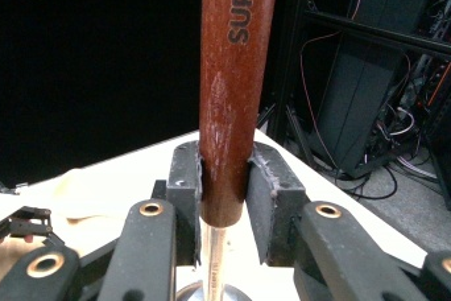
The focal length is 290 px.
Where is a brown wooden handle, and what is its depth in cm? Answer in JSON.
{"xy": [239, 5], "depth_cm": 6.6}
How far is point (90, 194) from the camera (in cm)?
50.7
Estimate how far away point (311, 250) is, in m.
0.06
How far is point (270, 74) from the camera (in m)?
1.42
